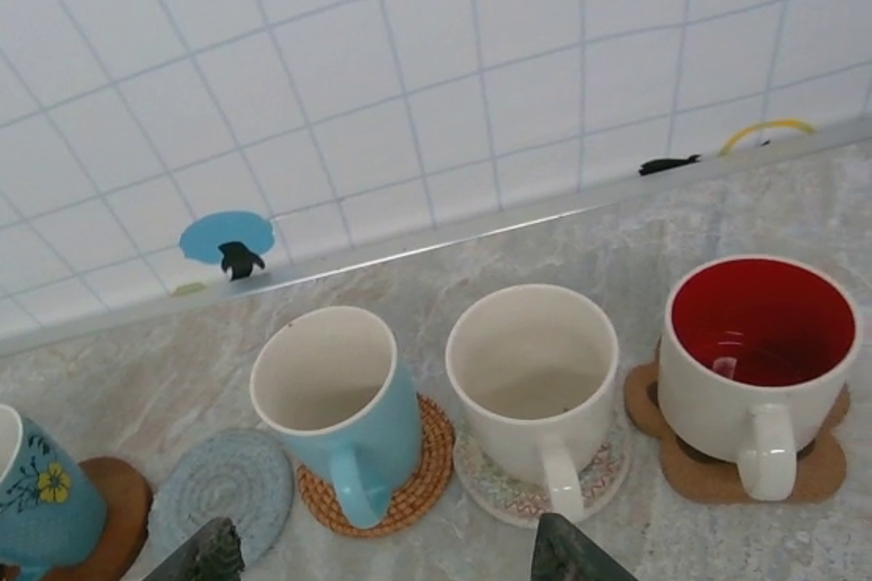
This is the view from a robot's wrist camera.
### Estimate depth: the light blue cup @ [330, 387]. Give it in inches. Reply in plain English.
The z-distance from the camera to the light blue cup @ [330, 387] is 14.8 in.

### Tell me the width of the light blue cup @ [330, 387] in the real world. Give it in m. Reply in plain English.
A grasp on the light blue cup @ [330, 387] requires a jaw opening of about 0.073 m.

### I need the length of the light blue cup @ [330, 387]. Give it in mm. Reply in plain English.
The actual length of the light blue cup @ [330, 387] is close to 116 mm.

